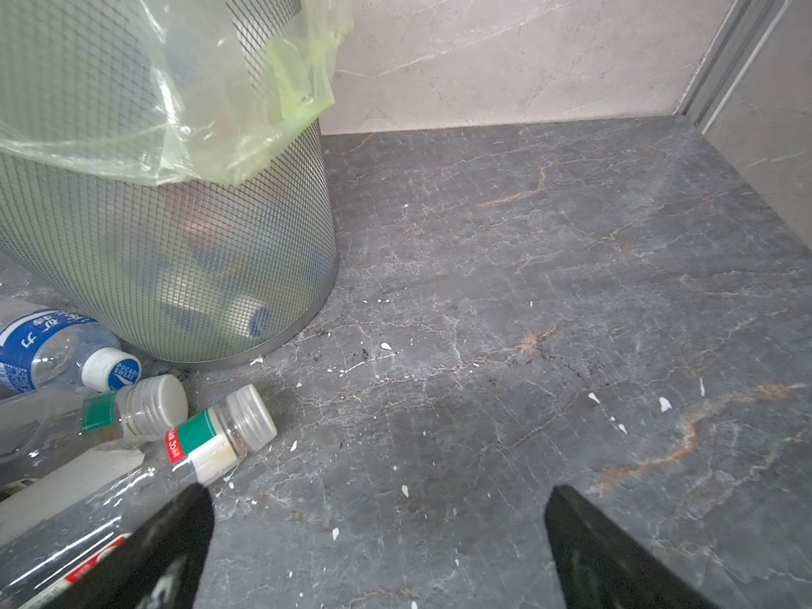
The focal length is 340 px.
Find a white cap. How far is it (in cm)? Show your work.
Pixel: (254, 423)
Edge pixels: (237, 390), (265, 444)
Apparent size = √((265 − 237)² + (444 − 390)²) = 61 px
True size ≈ 3.9 cm
Distance = focal length × true size / apparent size = 340 × 3.9 / 61 = 21.7 cm
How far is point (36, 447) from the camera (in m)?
0.214
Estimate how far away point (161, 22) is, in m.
0.120
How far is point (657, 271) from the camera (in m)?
0.315
